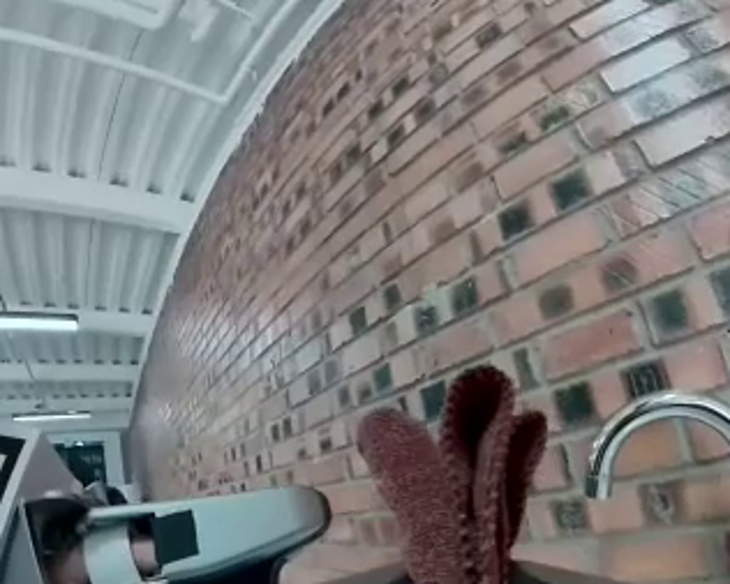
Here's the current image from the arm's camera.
Estimate the true distance between the spot at (463, 162) and the spot at (370, 165). Measure in mm. Return JSON.
=> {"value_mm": 239}
depth from camera for the spot at (463, 162)
Measure in mm. Return JSON.
=> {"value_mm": 516}
How far is the spot at (567, 111) from the spot at (419, 215) (mm)? Return JSON.
=> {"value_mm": 261}
Is it the case that the spot at (458, 538) lies farther from the camera than the spot at (567, 111)? Return JSON.
=> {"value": false}
I'd like to know how much farther the spot at (370, 165) is than the spot at (419, 215) from where the camera is. Measure in mm. Return JSON.
=> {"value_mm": 144}
Depth ordering question: the spot at (213, 384) in front of the spot at (493, 335) relative to the camera? Return JSON.
=> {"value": false}
